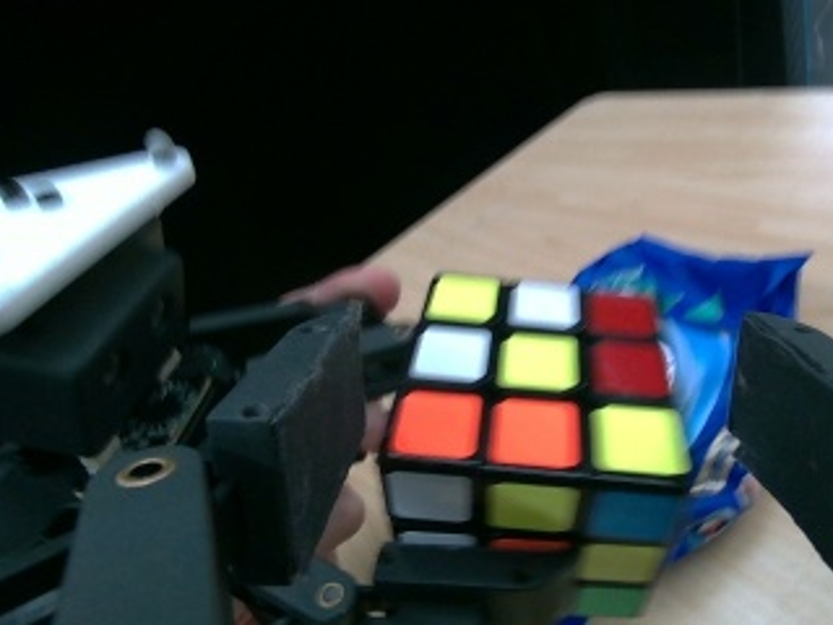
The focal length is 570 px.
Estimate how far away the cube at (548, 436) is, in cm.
10.4
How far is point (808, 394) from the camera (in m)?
0.08
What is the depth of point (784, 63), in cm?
131.9
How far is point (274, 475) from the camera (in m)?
0.07
